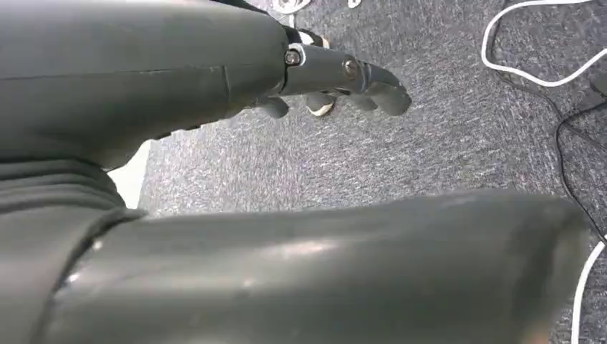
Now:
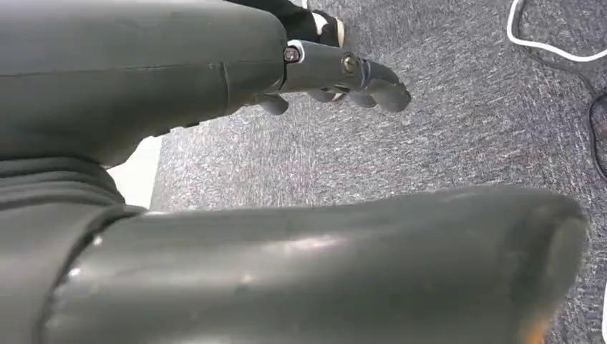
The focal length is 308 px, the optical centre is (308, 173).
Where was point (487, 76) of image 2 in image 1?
[464, 97]
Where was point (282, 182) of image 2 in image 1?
[269, 196]
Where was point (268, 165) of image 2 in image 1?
[254, 180]
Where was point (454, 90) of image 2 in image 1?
[434, 110]
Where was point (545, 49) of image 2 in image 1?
[516, 74]
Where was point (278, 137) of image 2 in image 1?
[265, 152]
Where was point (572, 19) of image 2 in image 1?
[539, 47]
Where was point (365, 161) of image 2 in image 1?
[349, 177]
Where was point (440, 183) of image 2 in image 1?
hidden
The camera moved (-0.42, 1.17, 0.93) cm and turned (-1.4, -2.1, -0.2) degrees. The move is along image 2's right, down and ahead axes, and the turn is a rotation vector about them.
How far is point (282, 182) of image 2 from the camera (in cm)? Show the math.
In image 1: (269, 196)
Lens distortion: small
With the camera's turn undone = (269, 196) rotated by (1.4, 2.1, 0.2) degrees = (280, 188)
Disparity in y = 188 - 182 = 6 px, too small to triangulate
Depth ~ 51.7 cm
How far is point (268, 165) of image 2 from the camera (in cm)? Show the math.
In image 1: (254, 180)
Lens distortion: small
With the camera's turn undone = (254, 180) rotated by (1.4, 2.1, 0.2) degrees = (266, 172)
Disparity in y = 172 - 165 = 7 px, too small to triangulate
Depth ~ 54.4 cm
